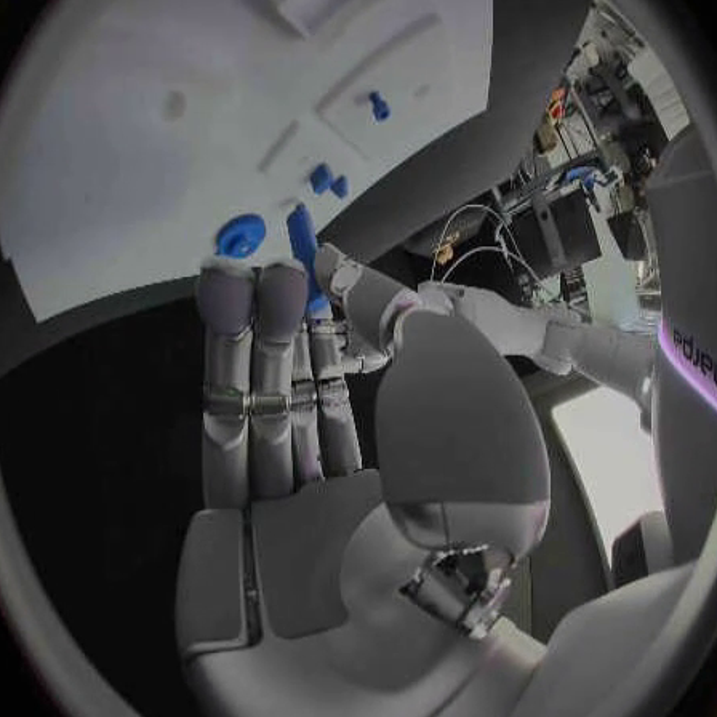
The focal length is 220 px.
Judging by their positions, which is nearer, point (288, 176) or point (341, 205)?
point (288, 176)

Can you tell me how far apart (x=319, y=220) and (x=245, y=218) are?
135 mm

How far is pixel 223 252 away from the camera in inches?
8.29

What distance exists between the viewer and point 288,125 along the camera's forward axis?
0.126 meters

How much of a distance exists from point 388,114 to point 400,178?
189mm

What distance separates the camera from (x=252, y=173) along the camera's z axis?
152 mm

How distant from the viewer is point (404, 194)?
0.355 m

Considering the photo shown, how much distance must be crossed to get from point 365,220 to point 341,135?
248mm

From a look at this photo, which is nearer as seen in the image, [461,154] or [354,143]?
[354,143]

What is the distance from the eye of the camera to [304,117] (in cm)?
12.6

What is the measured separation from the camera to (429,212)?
1.659ft

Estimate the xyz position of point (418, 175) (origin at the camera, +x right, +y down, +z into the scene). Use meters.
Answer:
(0.099, -0.243, 0.300)

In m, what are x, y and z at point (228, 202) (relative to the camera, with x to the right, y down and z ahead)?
(-0.127, -0.120, 0.166)

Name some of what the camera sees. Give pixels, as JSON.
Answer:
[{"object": "blue peg", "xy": [301, 242]}]

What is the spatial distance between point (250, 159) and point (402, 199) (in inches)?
12.52

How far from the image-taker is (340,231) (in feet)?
1.308

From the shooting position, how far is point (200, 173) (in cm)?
11.8
